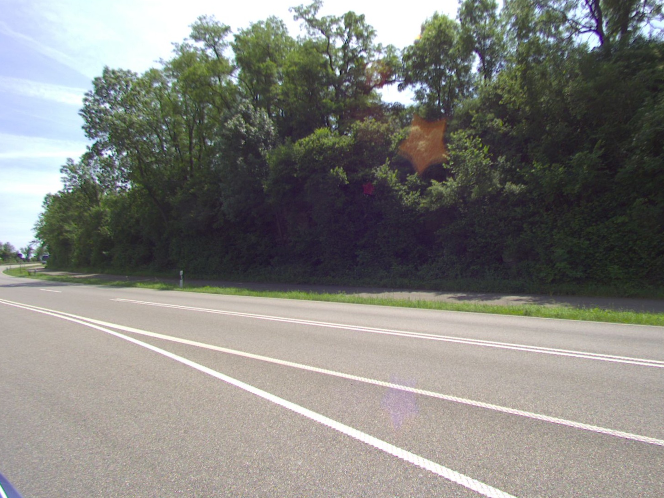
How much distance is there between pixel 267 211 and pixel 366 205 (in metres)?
10.5

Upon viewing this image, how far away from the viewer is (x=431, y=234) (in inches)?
988

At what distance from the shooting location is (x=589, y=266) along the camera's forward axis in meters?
17.2

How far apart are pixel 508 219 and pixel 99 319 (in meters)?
16.5

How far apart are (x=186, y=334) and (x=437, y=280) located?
48.1 feet

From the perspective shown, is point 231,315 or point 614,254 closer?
point 231,315

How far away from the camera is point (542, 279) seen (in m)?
18.5

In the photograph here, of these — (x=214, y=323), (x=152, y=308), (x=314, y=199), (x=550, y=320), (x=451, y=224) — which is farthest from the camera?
(x=314, y=199)

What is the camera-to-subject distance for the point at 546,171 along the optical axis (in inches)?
763

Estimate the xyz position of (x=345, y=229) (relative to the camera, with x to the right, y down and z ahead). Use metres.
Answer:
(0.80, -1.12, 27.29)

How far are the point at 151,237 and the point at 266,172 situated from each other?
21.3 meters

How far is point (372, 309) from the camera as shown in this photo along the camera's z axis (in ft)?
45.0

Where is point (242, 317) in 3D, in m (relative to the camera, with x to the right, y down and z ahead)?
(-2.36, 1.78, 12.35)

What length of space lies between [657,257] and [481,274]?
6.79m

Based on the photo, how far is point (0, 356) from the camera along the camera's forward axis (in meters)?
7.76

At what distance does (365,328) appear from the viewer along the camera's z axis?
31.8 feet

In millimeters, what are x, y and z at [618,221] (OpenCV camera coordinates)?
(11049, -1037, 17068)

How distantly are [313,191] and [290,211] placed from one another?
8.17m

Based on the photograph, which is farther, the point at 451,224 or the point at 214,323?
the point at 451,224

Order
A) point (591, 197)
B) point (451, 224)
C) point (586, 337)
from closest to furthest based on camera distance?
1. point (586, 337)
2. point (591, 197)
3. point (451, 224)

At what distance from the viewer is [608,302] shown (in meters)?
14.8

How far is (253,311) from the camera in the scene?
45.1 ft

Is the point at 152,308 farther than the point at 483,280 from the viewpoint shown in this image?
No
